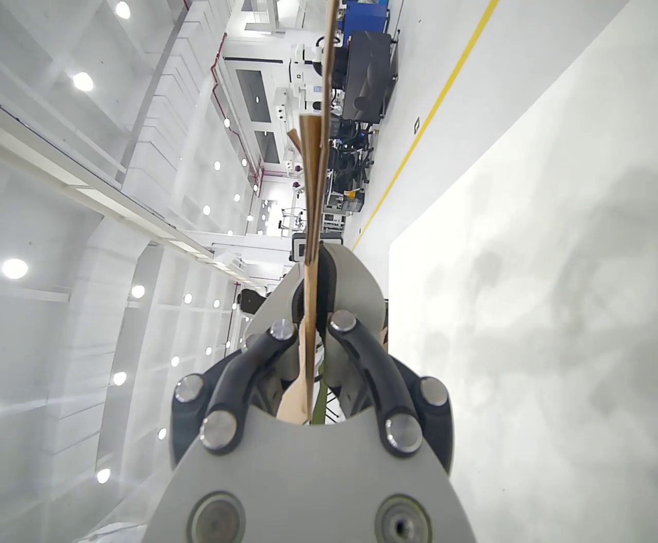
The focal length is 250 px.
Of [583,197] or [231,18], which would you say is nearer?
[583,197]

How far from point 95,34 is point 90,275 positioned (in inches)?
134.34

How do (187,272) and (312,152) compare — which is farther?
(187,272)

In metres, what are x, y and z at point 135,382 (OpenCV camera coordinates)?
(-3.304, 2.164, 4.167)

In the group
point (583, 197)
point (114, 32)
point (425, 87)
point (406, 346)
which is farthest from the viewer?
point (114, 32)

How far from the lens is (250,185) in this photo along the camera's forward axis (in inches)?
295.04

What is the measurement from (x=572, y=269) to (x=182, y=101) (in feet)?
19.761

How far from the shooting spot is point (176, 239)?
4.608 m

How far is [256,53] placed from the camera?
6.128 meters

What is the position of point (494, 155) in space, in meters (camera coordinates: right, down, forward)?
(0.225, -0.138, 0.306)

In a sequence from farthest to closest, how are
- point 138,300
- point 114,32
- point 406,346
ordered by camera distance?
point 138,300
point 114,32
point 406,346

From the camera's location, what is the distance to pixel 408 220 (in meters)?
2.211

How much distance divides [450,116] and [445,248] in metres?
1.622

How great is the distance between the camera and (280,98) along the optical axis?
6784mm

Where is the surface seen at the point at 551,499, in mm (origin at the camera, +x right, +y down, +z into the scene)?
(204, 212, 182)

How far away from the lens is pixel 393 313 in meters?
0.658

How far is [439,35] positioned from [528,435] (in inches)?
96.32

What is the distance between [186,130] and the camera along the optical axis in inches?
189.52

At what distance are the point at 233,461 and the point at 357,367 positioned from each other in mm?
40

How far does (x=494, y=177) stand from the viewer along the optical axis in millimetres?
303

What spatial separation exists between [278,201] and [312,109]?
394.3cm

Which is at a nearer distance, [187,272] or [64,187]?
[64,187]

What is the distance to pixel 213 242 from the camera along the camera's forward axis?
226.67 inches
